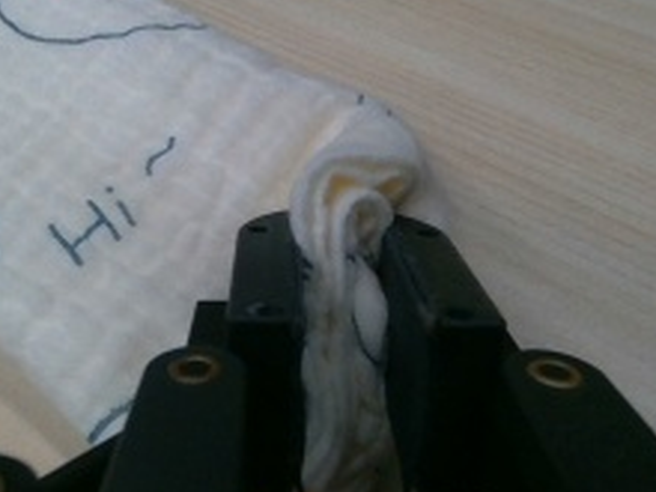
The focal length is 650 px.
- Which one's further back, the point at x=606, y=189 or the point at x=177, y=445?
- the point at x=606, y=189
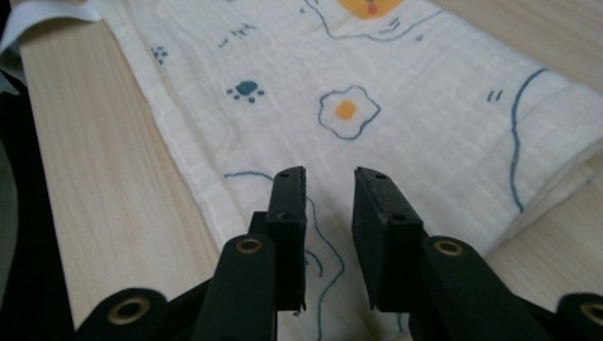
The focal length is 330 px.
- Which one's further back, the point at x=487, y=26 or the point at x=30, y=43?
- the point at x=30, y=43
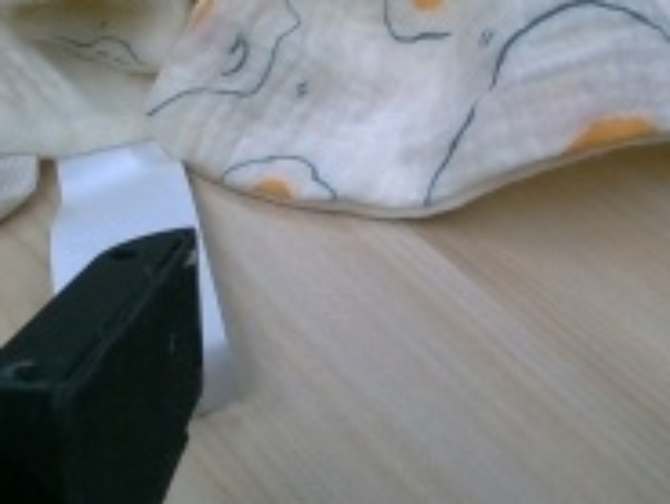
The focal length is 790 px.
- Which one's further back, the point at x=487, y=56 or the point at x=5, y=462?
- the point at x=487, y=56
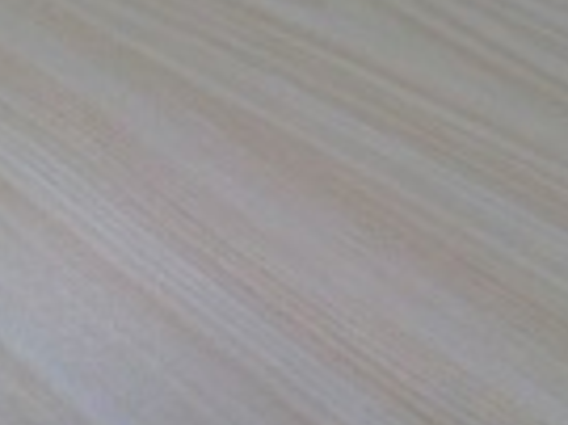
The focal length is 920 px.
- Which one's further back, the point at x=258, y=35 or the point at x=456, y=229?
- the point at x=258, y=35
